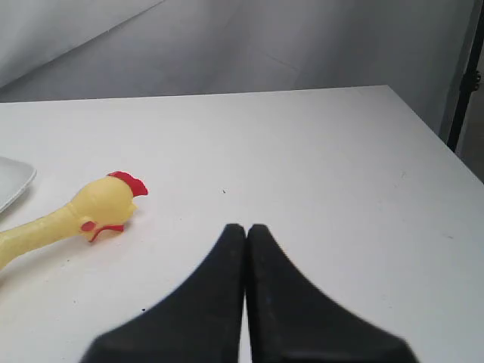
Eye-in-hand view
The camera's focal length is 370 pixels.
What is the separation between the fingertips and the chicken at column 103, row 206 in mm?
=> 266 mm
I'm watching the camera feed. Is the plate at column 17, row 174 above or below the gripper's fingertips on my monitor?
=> above
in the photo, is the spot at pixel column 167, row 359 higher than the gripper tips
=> no
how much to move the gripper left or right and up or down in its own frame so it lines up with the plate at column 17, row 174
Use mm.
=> 263 mm to the left; 92 mm down
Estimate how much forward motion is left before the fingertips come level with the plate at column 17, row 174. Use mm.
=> 318 mm
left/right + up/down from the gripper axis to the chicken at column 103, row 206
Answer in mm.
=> 129 mm to the left; 84 mm down
